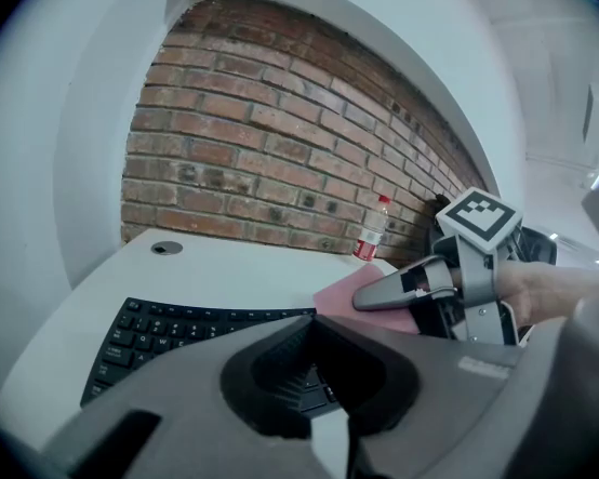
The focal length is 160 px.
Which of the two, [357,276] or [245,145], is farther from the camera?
[245,145]

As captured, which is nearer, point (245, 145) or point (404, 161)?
point (245, 145)

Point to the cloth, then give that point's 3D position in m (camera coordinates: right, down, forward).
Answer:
(333, 297), at (0.043, 0.074, 0.198)

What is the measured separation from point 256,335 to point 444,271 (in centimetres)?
15.8

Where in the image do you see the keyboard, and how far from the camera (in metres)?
[174,331], 0.127 metres

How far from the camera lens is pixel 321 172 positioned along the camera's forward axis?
44.2cm

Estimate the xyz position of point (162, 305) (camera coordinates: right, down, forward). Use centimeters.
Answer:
(-15.2, 7.3, 14.6)

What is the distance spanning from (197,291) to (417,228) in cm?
84.0

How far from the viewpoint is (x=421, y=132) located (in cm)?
48.8

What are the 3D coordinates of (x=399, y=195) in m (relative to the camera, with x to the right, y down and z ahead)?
(0.384, -0.172, 0.556)

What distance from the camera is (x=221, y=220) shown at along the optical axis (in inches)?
16.02

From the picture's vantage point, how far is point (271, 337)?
0.08 meters

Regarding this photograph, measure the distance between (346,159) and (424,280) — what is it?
0.43 meters

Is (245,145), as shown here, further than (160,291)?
Yes

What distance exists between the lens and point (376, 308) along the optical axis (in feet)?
0.50

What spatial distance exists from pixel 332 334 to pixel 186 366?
0.245 feet

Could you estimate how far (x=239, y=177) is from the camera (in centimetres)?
38.4

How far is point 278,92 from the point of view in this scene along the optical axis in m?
0.33

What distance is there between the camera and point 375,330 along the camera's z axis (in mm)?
82
